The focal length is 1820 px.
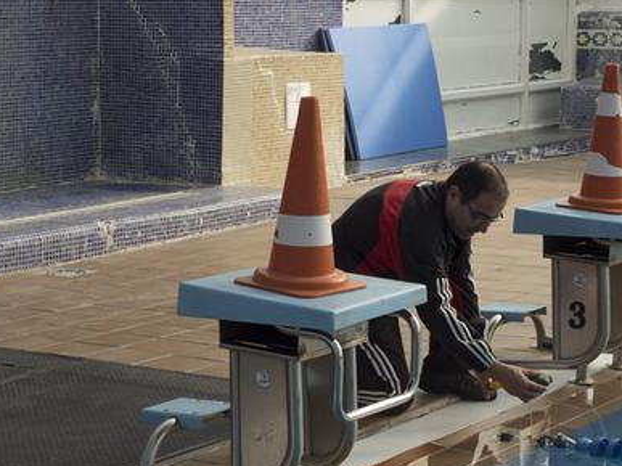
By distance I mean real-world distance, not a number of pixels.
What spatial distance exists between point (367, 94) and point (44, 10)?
3750 mm

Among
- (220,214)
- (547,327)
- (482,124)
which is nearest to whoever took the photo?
(547,327)

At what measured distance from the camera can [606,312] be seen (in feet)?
22.5

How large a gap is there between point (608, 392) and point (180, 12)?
5.62m

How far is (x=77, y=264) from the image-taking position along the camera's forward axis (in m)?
9.76

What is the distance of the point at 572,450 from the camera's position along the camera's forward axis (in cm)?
614

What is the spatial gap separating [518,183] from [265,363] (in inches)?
344

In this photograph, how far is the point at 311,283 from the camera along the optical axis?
5.08 meters

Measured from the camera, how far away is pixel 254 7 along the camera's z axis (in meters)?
13.5

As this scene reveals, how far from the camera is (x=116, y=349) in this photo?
7566 millimetres

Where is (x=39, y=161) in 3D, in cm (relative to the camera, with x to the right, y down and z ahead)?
(-176, -46, 1175)

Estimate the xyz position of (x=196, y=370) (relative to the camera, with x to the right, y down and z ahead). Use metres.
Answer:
(-0.45, 0.54, 7.16)

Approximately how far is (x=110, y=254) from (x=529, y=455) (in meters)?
4.53

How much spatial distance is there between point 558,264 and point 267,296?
7.36ft

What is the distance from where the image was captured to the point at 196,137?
1187cm

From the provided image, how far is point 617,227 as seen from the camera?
265 inches

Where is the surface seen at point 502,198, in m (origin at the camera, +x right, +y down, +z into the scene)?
(0.60, -0.11, 5.72)

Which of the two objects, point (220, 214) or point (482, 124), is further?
point (482, 124)

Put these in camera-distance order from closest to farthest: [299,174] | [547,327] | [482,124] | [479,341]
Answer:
[299,174]
[479,341]
[547,327]
[482,124]

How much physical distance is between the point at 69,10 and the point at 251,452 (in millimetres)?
7085

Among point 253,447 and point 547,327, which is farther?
point 547,327

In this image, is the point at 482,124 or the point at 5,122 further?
the point at 482,124

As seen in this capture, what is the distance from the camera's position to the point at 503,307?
23.5 ft
